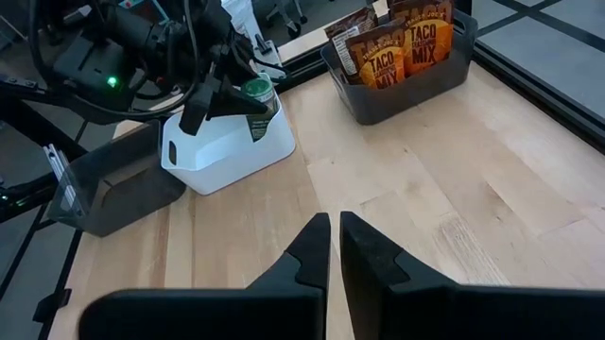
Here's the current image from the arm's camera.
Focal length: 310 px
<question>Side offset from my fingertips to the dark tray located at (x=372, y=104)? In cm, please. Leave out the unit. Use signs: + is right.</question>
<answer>+8.6</answer>
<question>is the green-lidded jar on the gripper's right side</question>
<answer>nope</answer>
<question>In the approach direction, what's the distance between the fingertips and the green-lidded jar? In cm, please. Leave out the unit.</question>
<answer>33.0</answer>
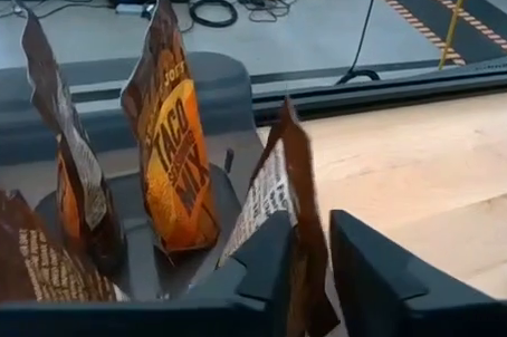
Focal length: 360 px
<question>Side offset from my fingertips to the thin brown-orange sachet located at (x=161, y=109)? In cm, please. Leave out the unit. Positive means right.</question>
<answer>-5.6</answer>
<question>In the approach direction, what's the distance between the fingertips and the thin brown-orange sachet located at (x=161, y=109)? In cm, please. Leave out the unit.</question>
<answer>5.2</answer>
